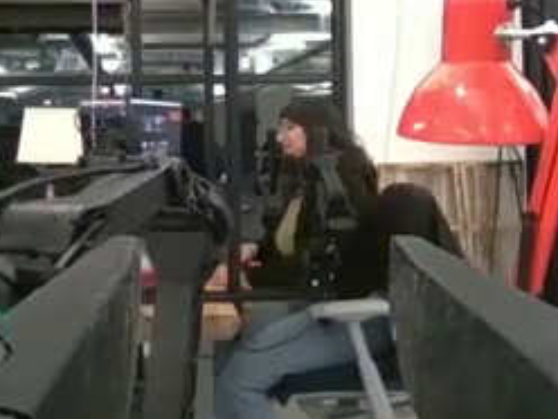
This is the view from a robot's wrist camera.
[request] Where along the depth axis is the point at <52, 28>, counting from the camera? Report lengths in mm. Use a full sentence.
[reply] In this image, the depth of the point at <52, 28> is roughly 4829 mm.
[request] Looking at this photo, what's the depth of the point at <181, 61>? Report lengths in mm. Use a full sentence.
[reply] The point at <181, 61> has a depth from the camera of 4894 mm.
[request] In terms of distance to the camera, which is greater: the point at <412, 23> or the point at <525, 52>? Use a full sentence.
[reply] Of the point at <412, 23> and the point at <525, 52>, the more distant from the viewpoint is the point at <412, 23>.
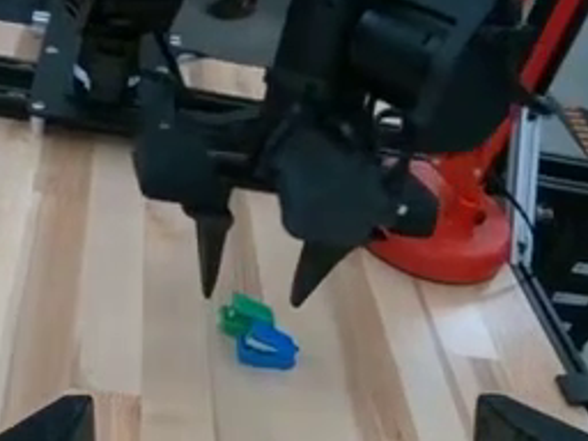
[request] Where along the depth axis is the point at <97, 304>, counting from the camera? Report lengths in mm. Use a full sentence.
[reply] In this image, the depth of the point at <97, 304> is roughly 486 mm.
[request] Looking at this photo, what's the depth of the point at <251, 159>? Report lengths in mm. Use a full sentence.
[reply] The point at <251, 159> has a depth from the camera of 445 mm.
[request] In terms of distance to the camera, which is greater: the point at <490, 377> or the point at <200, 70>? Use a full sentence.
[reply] Of the point at <490, 377> and the point at <200, 70>, the more distant from the viewpoint is the point at <200, 70>.
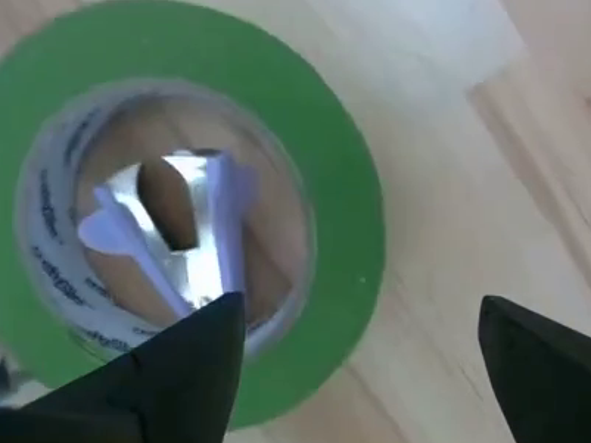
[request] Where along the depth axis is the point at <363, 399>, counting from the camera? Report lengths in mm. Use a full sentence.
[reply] In this image, the depth of the point at <363, 399> is roughly 159 mm.
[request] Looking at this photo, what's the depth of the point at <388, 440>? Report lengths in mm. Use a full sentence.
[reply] The point at <388, 440> has a depth from the camera of 162 mm.
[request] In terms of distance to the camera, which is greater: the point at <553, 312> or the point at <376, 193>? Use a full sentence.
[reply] Of the point at <553, 312> and the point at <376, 193>, the more distant from the viewpoint is the point at <553, 312>.
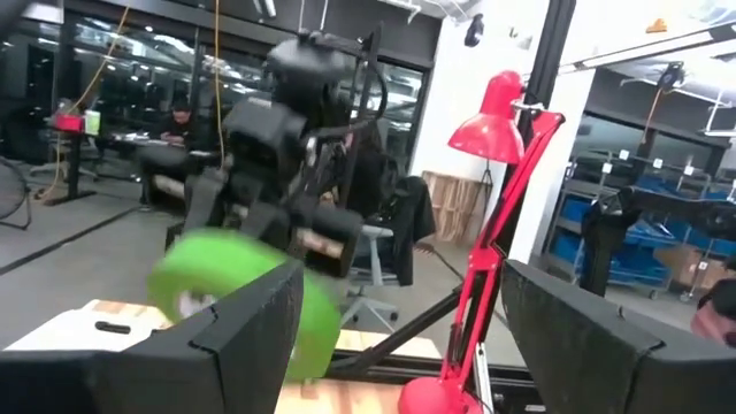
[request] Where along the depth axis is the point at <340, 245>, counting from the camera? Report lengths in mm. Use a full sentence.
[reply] In this image, the depth of the point at <340, 245> is roughly 292 mm.
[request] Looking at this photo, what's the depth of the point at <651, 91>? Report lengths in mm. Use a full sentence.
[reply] The point at <651, 91> has a depth from the camera of 5052 mm.
